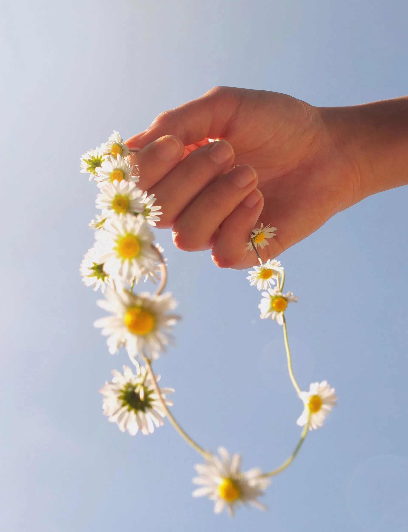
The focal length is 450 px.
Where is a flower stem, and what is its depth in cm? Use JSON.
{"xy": [171, 415], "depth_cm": 14.5}
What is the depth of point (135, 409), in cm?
18.4
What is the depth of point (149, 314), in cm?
16.2
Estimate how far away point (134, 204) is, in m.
0.202
